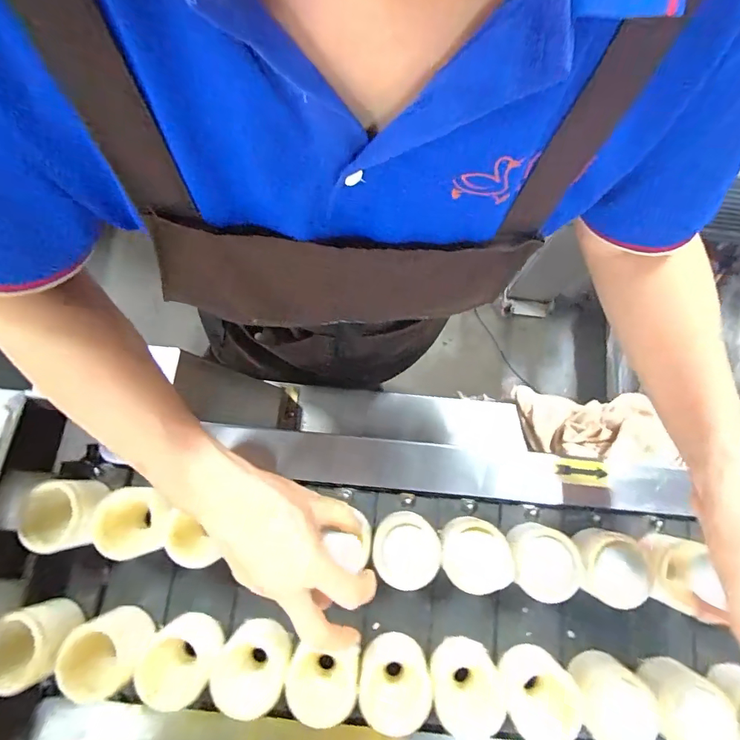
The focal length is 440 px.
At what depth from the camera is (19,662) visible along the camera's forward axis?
0.390 metres

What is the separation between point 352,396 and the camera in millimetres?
741

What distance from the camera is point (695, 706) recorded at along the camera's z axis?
36.8cm

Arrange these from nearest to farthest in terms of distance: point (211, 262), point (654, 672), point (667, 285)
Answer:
point (211, 262), point (667, 285), point (654, 672)

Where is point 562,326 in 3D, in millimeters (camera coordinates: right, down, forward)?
(657, -150, 1488)

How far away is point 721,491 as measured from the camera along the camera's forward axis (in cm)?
32.5

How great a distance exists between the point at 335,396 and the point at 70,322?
47.5cm

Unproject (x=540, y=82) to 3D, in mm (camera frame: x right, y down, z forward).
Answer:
(59, -99, 149)

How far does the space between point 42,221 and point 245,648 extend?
37.9cm

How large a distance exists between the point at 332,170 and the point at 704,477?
1.160 ft

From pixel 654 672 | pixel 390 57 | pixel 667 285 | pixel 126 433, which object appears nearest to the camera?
pixel 390 57

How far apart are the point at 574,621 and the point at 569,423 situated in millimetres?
333

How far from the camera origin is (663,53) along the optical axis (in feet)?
0.604

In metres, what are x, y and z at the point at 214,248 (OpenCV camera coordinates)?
(-0.090, -0.071, 0.256)

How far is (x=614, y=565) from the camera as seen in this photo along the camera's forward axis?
0.388 meters

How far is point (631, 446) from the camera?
628 mm

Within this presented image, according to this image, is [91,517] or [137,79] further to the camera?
[91,517]

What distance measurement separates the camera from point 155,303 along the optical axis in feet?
2.151

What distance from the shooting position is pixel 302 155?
20.0 cm

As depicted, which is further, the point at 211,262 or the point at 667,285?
the point at 667,285

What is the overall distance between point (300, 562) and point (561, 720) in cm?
29.9

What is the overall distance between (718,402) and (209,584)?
478 millimetres

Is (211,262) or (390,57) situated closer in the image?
(390,57)
